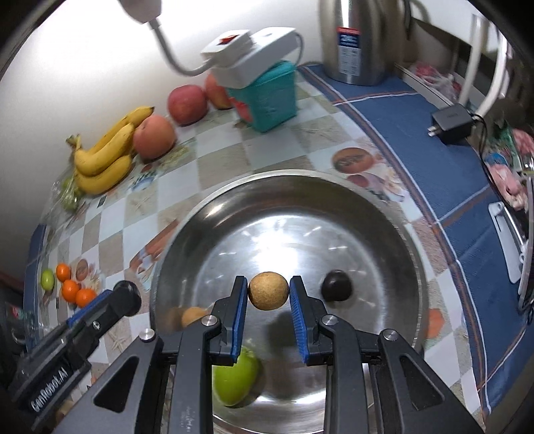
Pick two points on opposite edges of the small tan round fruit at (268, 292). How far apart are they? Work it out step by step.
Real size ≈ 2.3 cm
Endpoints: (268, 271), (268, 310)
Size in the image = 310 - 271 = 39 px
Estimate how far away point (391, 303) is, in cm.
14.0
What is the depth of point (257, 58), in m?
0.158
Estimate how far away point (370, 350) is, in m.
0.062
